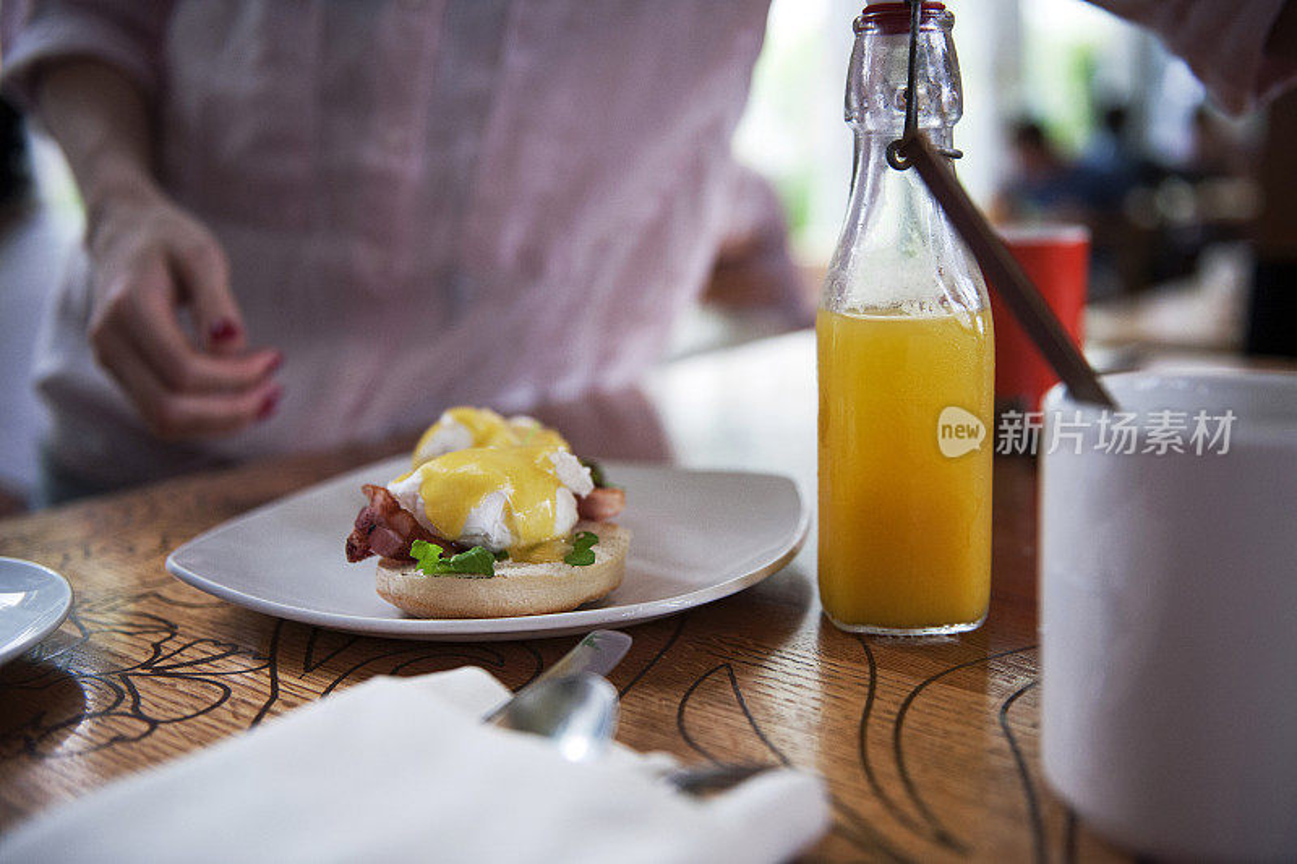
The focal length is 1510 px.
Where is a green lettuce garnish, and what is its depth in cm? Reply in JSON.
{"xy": [453, 563], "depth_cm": 53.0}
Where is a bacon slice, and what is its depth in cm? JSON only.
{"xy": [388, 529], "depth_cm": 55.8}
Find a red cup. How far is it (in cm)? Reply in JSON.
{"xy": [1062, 297], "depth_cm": 79.0}
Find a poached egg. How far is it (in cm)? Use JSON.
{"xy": [498, 495], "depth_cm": 54.5}
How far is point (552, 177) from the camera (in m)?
0.979
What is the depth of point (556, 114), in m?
0.946
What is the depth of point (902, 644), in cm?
53.1
